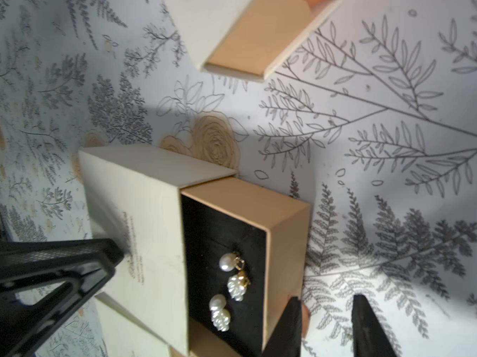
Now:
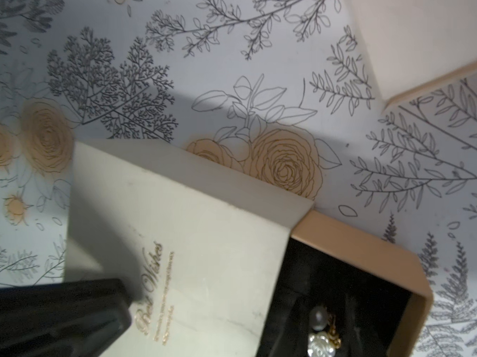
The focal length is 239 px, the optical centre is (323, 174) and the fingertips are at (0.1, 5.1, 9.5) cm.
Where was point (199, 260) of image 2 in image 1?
[143, 220]
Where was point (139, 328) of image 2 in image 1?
[130, 273]
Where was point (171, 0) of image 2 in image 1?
[131, 38]
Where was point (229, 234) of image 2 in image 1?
[151, 198]
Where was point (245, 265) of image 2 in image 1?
[164, 220]
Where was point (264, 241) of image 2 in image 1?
[167, 200]
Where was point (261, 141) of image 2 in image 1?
[198, 129]
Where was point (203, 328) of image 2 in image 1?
[157, 271]
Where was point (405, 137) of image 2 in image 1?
[286, 99]
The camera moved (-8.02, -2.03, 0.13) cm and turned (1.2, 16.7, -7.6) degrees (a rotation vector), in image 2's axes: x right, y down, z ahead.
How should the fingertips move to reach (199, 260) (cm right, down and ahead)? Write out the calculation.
Match in image 1: (143, 220)
Lens distortion: small
Without the rotation = (143, 220) rotated by (-1.2, -16.7, 7.6) degrees = (-11, 204)
Parallax in x = -11 - 199 = -210 px
Pixels from centre = -11 - 323 = -334 px
Depth = (focal length * move right - pixels from centre * move ahead) / parallax = (239 * (-8.02) - (-334) * 0.13) / (-210) = (-1916.78 - (-43.42)) / (-210) = -1873.36 / (-210) = 8.9 cm
Right of the camera: about -4.7 cm
Down from the camera: about 3.0 cm
Offset = (right, down, depth) - fingertips = (-4.7, 3.0, 8.9) - (0.1, 5.1, 9.5) = (-4.8, -2.1, -0.6) cm
Between the fingers? no
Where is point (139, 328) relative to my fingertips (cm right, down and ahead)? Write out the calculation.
Match in image 1: (130, 273)
Lens distortion: small
Without the rotation = (130, 273) rotated by (-1.2, -16.7, 7.6) degrees = (-49, 276)
Parallax in x = -49 - 139 = -188 px
Pixels from centre = -49 - 323 = -372 px
Depth = (focal length * move right - pixels from centre * move ahead) / parallax = (239 * (-8.02) - (-372) * 0.13) / (-188) = (-1916.78 - (-48.36)) / (-188) = -1868.42 / (-188) = 9.9 cm
Right of the camera: about -7.8 cm
Down from the camera: about 6.0 cm
Offset = (right, down, depth) - fingertips = (-7.8, 6.0, 9.9) - (0.1, 5.1, 9.5) = (-7.9, 0.9, 0.4) cm
Between the fingers? no
